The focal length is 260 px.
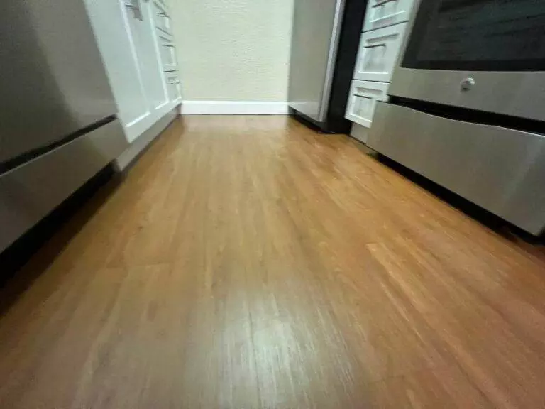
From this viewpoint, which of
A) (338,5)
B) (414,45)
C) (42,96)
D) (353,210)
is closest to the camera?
(42,96)

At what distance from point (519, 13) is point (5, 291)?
1.36 meters

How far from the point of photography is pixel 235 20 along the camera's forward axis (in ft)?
6.98

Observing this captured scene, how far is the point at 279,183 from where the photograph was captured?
3.37 feet

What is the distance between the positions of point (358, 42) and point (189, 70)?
4.60ft

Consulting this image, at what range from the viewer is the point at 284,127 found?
2.00m

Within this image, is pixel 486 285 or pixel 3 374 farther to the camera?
pixel 486 285

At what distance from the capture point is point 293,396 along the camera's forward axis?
1.22 feet

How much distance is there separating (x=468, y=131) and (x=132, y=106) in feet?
4.00

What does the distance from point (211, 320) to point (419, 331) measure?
14.6 inches

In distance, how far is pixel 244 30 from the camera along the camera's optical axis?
2174 mm

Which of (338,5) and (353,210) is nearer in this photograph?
(353,210)

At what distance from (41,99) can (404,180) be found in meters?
1.19

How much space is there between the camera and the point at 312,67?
1775 millimetres

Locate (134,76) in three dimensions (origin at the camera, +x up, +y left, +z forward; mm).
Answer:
(542, 584, 1108)

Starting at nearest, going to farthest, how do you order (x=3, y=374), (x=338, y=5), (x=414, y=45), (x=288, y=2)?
(x=3, y=374) < (x=414, y=45) < (x=338, y=5) < (x=288, y=2)

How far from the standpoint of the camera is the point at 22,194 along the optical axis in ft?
1.63

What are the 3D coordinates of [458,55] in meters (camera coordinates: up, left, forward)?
(0.49, -0.61, 0.86)

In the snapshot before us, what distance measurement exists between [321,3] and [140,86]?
3.95ft

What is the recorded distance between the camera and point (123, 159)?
1089 mm

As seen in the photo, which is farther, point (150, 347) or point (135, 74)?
point (135, 74)

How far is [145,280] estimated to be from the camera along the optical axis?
55cm

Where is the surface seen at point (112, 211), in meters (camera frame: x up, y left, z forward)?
(-0.02, 0.49, 0.80)
